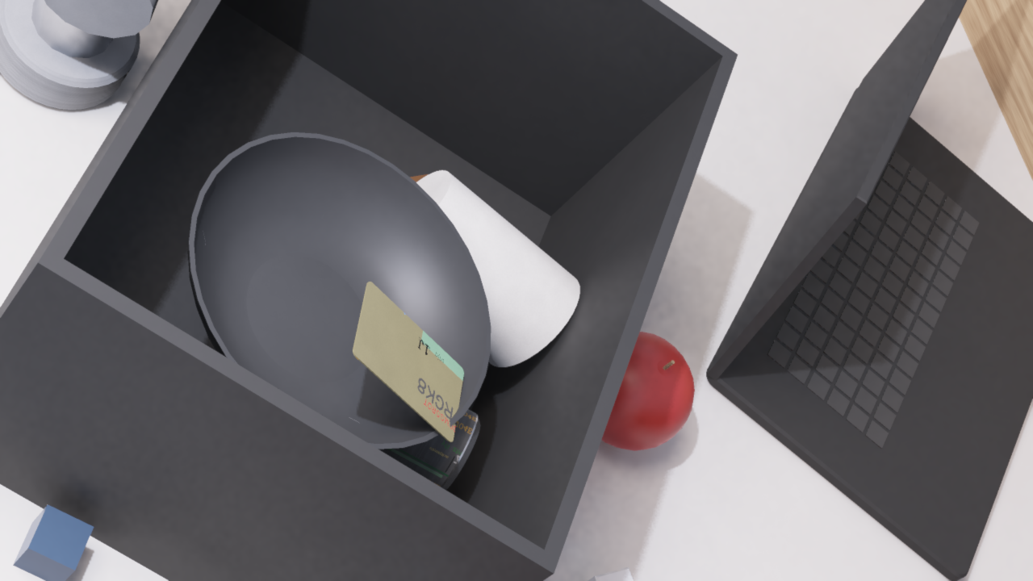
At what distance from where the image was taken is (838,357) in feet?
4.877

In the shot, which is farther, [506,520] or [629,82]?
[629,82]

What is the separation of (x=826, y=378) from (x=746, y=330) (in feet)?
0.414

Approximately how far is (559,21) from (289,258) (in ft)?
0.844

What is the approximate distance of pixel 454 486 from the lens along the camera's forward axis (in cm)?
124.3

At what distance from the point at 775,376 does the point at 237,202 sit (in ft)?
1.598

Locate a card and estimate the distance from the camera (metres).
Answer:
[408, 361], 1.093 metres

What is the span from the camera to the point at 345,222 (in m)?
1.168

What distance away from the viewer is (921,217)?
63.09 inches

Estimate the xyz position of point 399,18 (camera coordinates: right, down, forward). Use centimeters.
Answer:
(-7.7, -17.9, 132.1)

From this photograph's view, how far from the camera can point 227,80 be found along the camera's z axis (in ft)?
4.377

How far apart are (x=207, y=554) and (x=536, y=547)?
0.208m

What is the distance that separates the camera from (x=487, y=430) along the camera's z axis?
1251 mm

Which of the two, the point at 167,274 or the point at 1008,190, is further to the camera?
the point at 1008,190

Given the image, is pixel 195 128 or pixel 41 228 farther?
pixel 195 128

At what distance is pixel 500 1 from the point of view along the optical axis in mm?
1281

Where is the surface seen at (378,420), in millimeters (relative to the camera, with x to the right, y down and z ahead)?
(-76, 72, 1115)

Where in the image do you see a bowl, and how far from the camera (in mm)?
(313, 267), 1151 mm

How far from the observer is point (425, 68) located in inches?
53.09
